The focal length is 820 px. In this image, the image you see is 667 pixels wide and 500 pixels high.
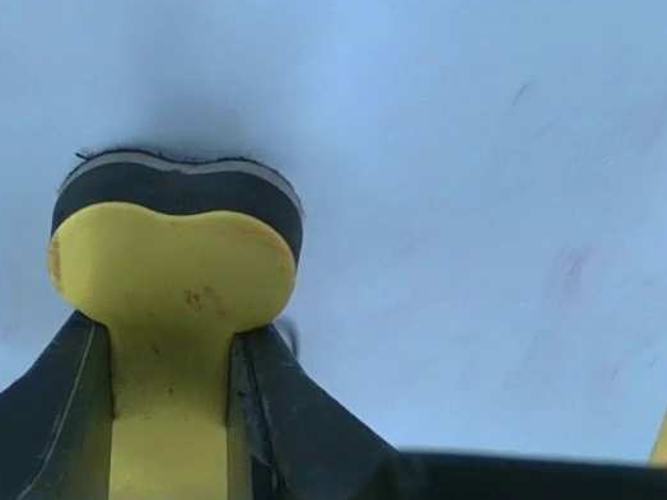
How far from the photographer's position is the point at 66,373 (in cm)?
10.7

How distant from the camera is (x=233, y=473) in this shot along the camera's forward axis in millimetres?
118

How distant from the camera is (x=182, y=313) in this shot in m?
0.122

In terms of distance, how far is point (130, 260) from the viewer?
0.117 metres

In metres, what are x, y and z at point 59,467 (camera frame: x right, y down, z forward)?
(-0.028, 0.022, 0.080)

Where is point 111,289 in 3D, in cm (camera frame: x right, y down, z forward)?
(-3.3, 0.6, 11.8)

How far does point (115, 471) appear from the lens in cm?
13.2

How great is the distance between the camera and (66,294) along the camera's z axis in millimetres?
118

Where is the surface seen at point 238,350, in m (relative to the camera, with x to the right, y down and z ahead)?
(-0.014, 0.015, 0.122)

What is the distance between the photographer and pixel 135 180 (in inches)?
4.69

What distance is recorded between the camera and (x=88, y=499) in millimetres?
103

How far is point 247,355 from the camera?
0.118 m
